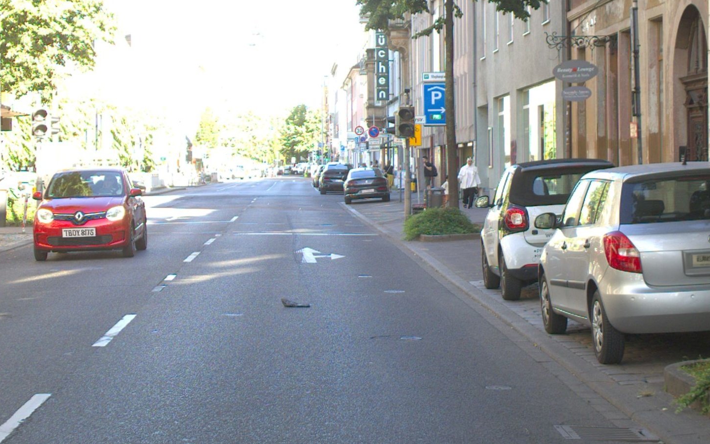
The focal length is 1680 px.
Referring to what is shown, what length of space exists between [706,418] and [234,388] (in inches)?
128

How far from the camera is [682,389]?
36.8 feet

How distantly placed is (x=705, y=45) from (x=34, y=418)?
19.7 metres

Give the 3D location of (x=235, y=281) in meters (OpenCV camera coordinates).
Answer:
(-1.54, 0.75, 21.59)

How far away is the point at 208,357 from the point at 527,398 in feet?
9.93

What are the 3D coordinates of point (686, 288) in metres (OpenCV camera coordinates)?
(2.43, 0.49, 12.44)

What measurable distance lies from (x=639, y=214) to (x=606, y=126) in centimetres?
2331

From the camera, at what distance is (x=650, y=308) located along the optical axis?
1240 cm

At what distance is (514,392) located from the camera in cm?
1166

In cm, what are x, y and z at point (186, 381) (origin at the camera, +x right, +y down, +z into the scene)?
(-119, 112, 1190)

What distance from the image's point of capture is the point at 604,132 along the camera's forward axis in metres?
35.8

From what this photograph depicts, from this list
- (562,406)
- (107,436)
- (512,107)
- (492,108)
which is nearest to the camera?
(107,436)

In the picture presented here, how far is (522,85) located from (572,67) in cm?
883

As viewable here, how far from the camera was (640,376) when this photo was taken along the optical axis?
12.3 meters

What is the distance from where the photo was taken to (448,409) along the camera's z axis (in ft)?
35.3

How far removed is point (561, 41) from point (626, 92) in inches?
292

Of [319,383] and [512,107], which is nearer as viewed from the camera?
[319,383]

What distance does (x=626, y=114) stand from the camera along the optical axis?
3346 cm

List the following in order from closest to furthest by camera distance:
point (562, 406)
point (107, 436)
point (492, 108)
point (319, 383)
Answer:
1. point (107, 436)
2. point (562, 406)
3. point (319, 383)
4. point (492, 108)

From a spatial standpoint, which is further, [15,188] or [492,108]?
[492,108]

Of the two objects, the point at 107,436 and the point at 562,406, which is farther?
the point at 562,406

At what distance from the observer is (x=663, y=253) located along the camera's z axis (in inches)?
489

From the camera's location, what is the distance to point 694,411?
10.3 meters
